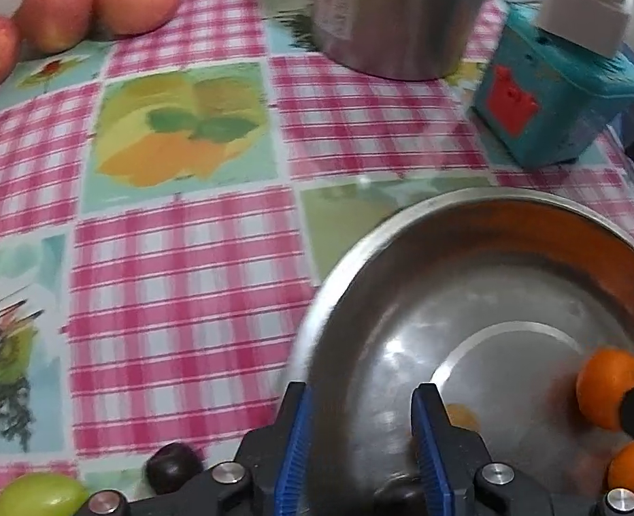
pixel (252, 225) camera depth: 20.9 centimetres.
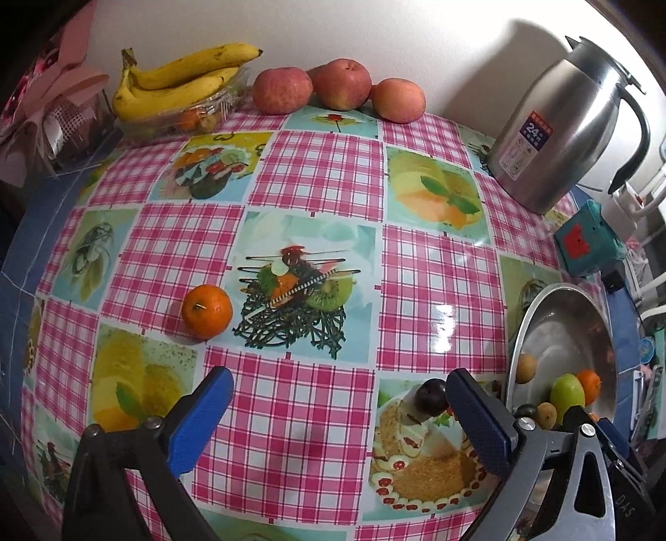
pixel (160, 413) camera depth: 14.0 centimetres.
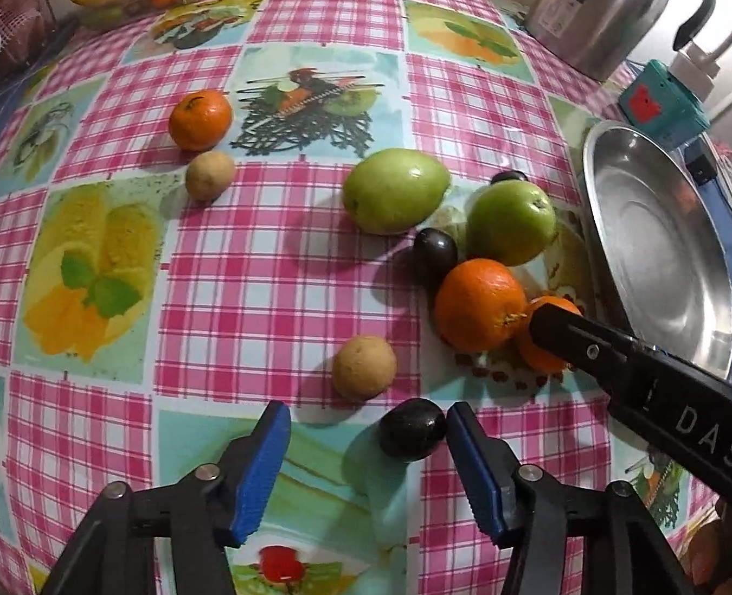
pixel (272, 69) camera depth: 18.5 centimetres.
